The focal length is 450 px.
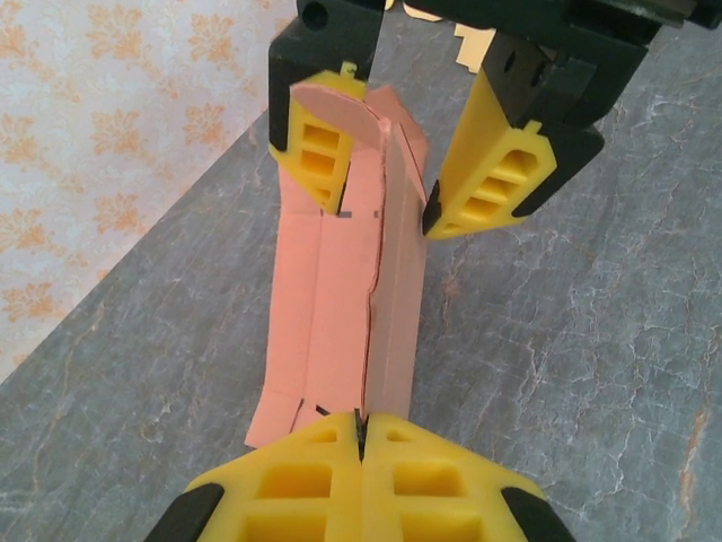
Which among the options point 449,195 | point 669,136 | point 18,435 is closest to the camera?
point 449,195

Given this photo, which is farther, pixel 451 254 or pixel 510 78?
pixel 451 254

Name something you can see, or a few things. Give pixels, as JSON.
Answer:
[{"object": "salmon-pink flat cardboard box blank", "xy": [339, 328]}]

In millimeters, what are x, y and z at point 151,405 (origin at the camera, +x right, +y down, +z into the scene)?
(-189, 124, 410)

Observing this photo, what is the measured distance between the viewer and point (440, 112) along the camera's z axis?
1.392 feet

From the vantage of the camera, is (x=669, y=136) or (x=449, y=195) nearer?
(x=449, y=195)

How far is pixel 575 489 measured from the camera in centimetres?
25.3

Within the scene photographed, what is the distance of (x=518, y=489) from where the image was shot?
6.2 cm

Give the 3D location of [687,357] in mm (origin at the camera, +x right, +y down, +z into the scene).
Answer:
(195, 50, 258)

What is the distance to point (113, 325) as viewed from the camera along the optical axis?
1.584ft

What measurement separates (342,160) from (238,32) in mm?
433

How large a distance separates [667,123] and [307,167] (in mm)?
317

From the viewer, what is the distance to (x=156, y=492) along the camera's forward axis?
0.366m

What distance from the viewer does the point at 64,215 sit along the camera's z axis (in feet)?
1.560

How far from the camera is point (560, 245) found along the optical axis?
320 millimetres

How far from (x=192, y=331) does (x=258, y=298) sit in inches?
3.05

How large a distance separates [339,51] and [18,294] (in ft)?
1.773

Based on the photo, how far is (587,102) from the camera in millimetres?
105
